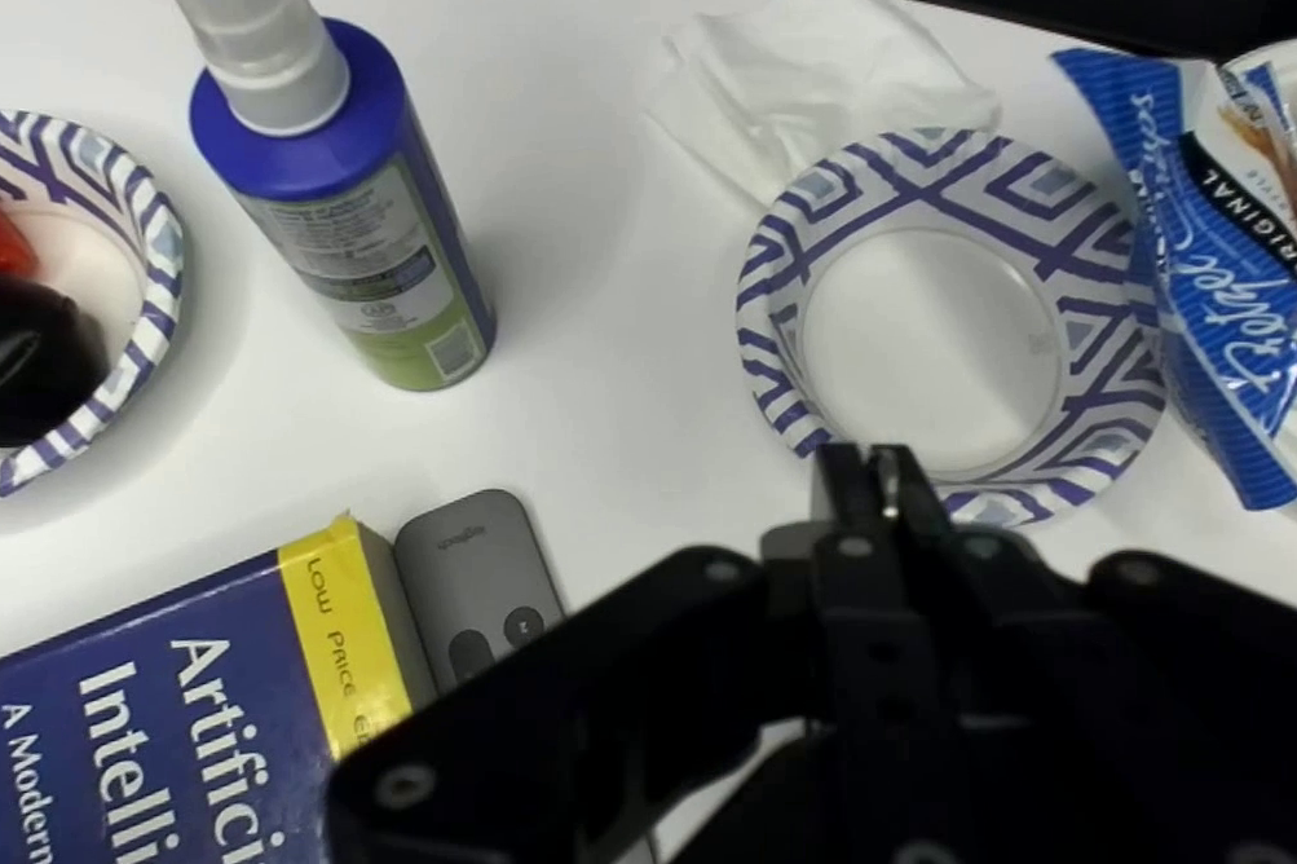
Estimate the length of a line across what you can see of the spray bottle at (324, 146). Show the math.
Real span ≈ 4.6 cm
Edges: (228, 184), (414, 111)
Span in pixels = sqrt((414 - 228)^2 + (184 - 111)^2) = 200 px
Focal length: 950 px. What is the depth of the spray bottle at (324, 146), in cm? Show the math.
Depth = focal length * real span / span in pixels = 950 * 4.6 / 200 = 21.9 cm
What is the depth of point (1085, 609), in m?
0.109
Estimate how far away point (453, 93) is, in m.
0.391
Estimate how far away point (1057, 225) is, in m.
0.351
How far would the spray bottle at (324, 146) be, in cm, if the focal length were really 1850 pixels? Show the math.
Depth = focal length * real span / span in pixels = 1850 * 4.6 / 200 = 42.5 cm
